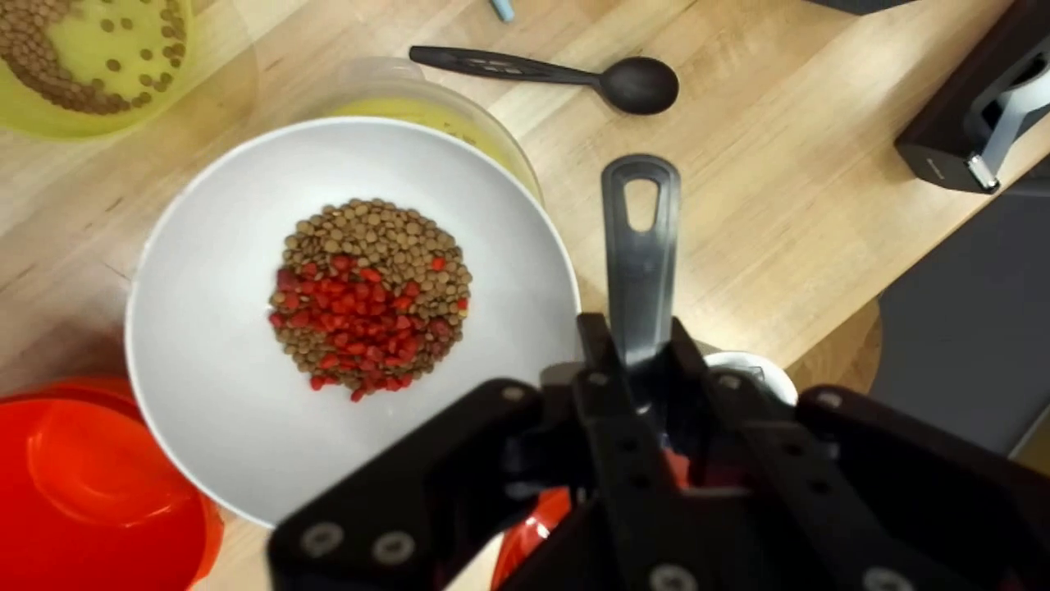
(1) Cropping slivers off the image's upper edge, which object is lost sooner, the black spoon at column 636, row 84 or the grey metal handle at column 640, row 251?
Solution: The black spoon
(2) Were the two exactly the same model, which would appear bigger in this gripper's view, the grey metal handle at column 640, row 251 or the black spoon at column 636, row 84?
Solution: The grey metal handle
(3) Relative to the black spoon at column 636, row 84, does the grey metal handle at column 640, row 251 belong to the background or the foreground of the shot?
Solution: The foreground
